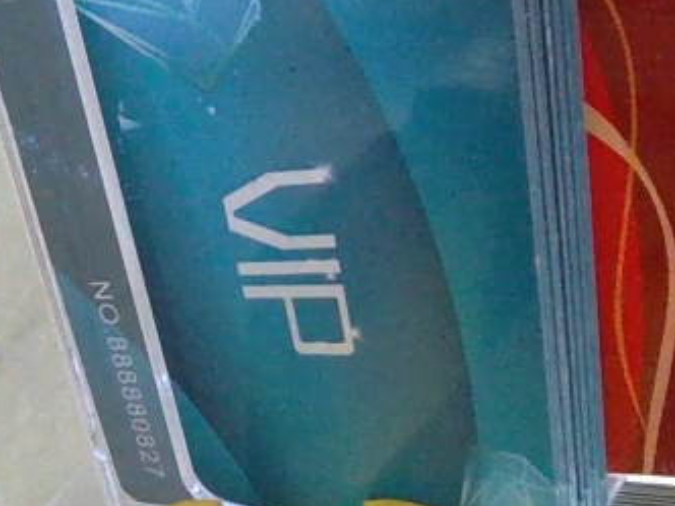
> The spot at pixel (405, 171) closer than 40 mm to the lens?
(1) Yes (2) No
2
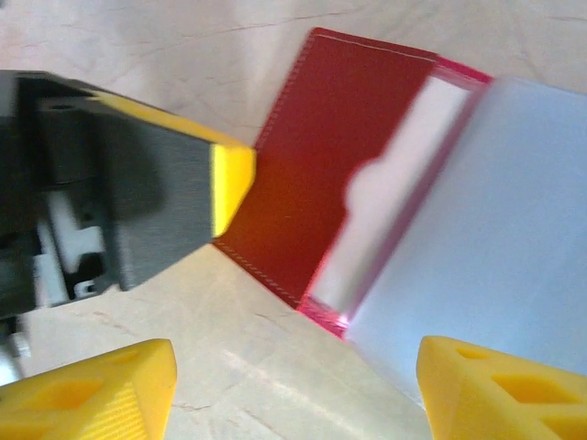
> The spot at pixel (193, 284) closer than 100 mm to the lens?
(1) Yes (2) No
2
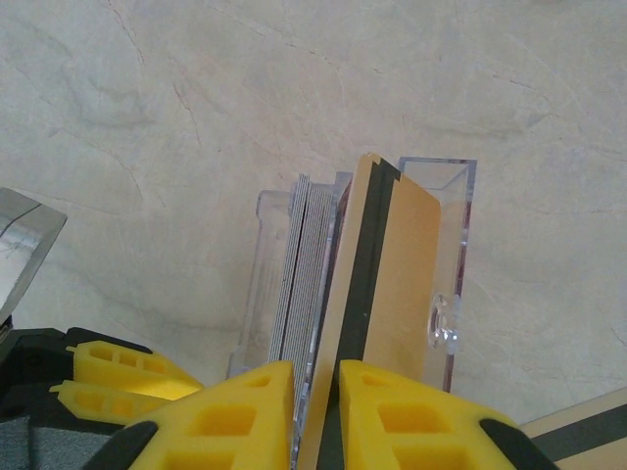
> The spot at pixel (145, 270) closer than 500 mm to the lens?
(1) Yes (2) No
1
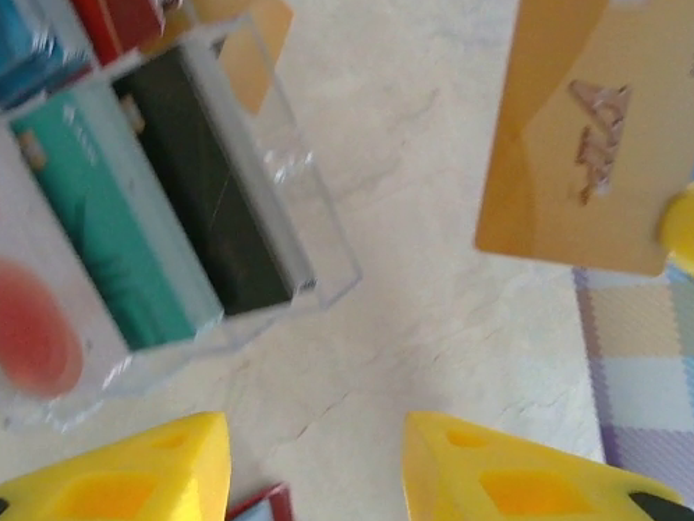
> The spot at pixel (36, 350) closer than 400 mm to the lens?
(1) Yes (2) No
1
